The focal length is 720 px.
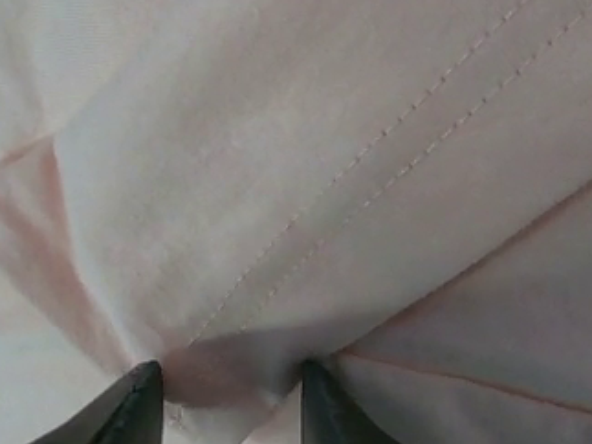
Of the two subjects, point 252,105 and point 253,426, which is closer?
point 252,105

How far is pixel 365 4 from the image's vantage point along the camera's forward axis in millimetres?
114

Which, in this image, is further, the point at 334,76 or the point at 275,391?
the point at 275,391

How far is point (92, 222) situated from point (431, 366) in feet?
0.251

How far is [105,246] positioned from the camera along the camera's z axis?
0.154m

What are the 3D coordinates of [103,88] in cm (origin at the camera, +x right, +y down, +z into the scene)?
(-4.1, -2.8, 15.3)

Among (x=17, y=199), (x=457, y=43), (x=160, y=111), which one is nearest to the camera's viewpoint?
(x=457, y=43)

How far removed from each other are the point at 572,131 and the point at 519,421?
0.178 feet

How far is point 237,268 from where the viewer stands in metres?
0.137

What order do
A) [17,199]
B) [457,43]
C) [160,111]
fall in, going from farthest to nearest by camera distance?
1. [17,199]
2. [160,111]
3. [457,43]

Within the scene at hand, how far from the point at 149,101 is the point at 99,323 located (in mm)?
61

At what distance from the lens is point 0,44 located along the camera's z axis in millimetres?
166

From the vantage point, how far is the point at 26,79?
166 mm

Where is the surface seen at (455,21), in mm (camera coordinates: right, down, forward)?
(23, -29, 110)

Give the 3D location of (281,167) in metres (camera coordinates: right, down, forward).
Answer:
(-0.003, -0.009, 0.128)

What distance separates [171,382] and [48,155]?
62 mm

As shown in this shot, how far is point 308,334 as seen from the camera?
0.448 ft

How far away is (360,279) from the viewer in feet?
0.422

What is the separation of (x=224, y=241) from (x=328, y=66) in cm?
3.9

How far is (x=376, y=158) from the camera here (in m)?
0.121

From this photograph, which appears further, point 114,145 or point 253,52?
point 114,145

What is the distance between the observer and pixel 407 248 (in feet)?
0.407

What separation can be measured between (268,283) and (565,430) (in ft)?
0.196
